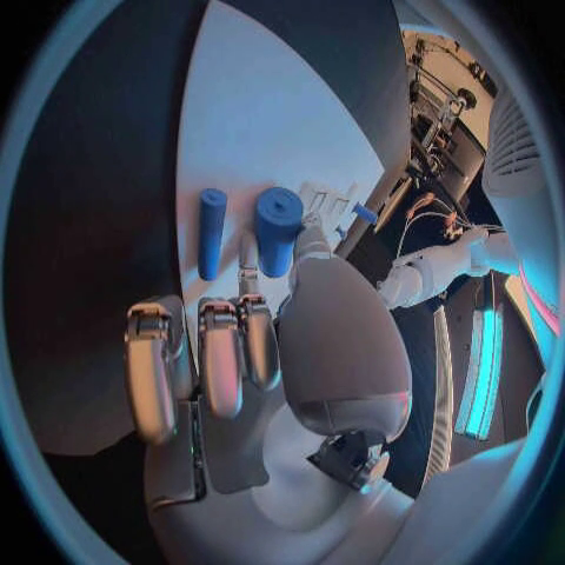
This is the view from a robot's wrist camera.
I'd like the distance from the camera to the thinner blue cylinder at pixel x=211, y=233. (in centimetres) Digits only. 7.9
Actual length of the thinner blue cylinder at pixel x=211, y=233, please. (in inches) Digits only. 1.9
